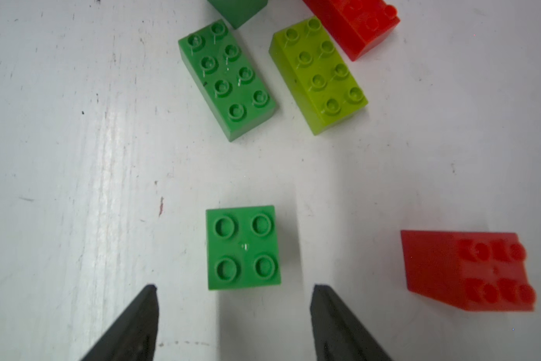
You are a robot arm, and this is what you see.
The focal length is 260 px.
If the image were rotated 90 degrees clockwise, would the small red square brick seen at (467, 269) be below or above the small green square brick seen at (243, 247)?

Below.

Would a robot that believes the small green square brick seen at (243, 247) is further left than the small red square brick seen at (467, 269) in this view be mistaken?

No.

